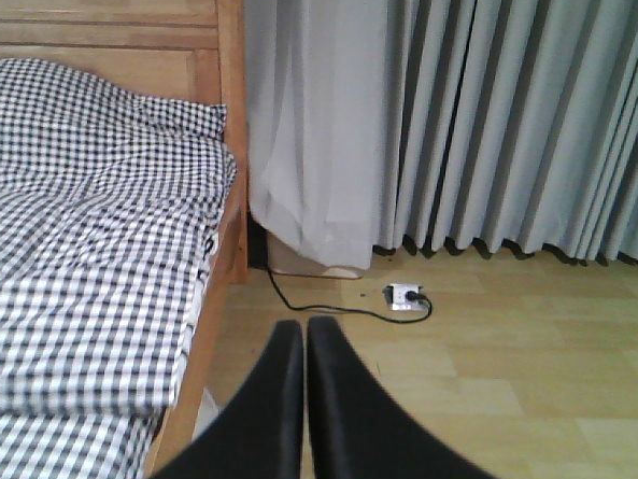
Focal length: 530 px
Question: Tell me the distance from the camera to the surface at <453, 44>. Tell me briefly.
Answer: 1.60 meters, roughly.

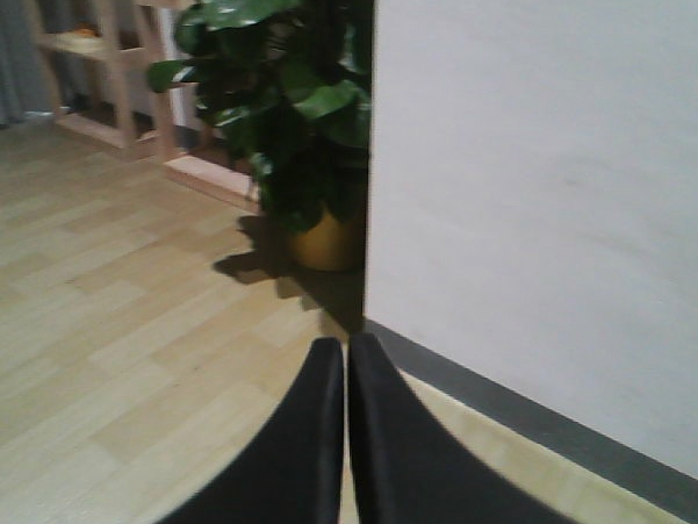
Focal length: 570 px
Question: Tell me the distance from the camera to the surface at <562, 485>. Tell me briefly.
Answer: 1.24 meters, roughly.

